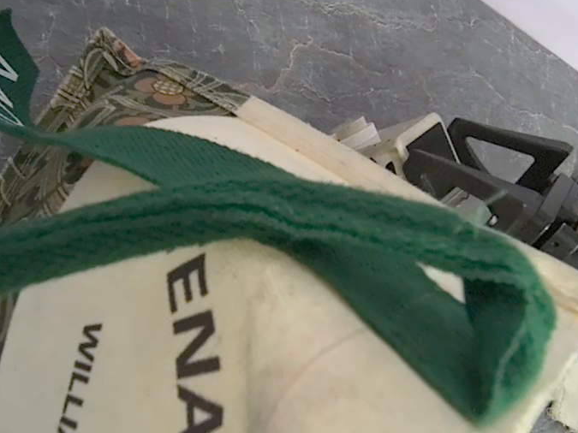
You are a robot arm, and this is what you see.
I need to know which is nearer the camera, the point at (561, 55) or the point at (372, 65). Answer in JSON. -> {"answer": "point at (372, 65)"}
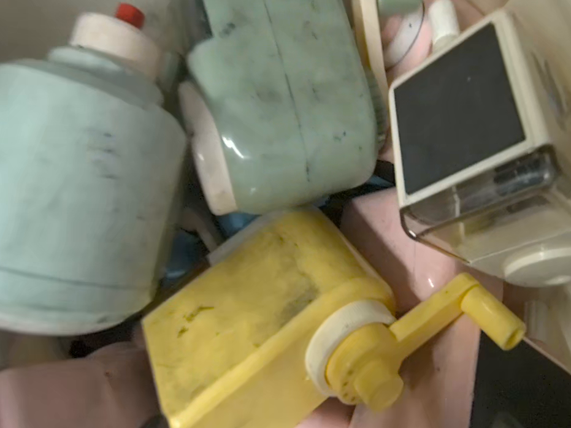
I need to know which is nearer the camera, the point at (51, 73) or the point at (167, 363). Answer in JSON. -> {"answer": "point at (51, 73)"}
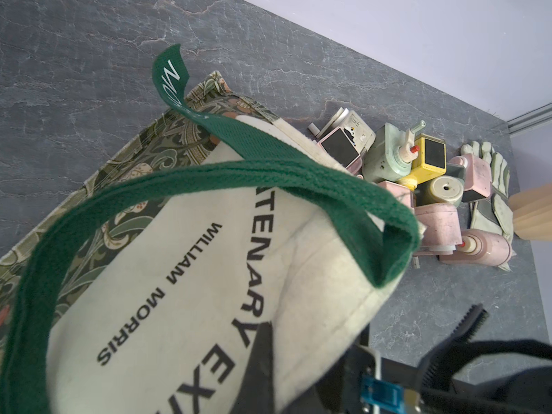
I need to know which is nearer the camera, the point at (163, 326) or the point at (20, 13). Answer in JSON. -> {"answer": "point at (163, 326)"}
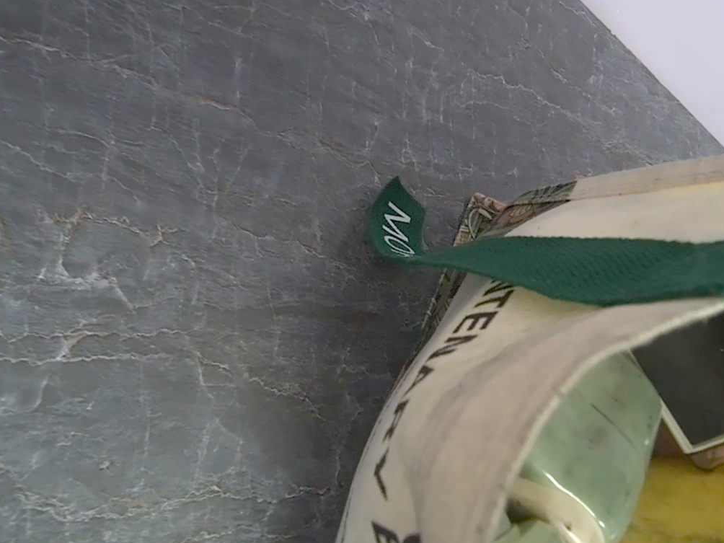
I need to know which is nearer the camera, the point at (655, 97) or the point at (210, 11). Answer in JSON. -> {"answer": "point at (210, 11)"}
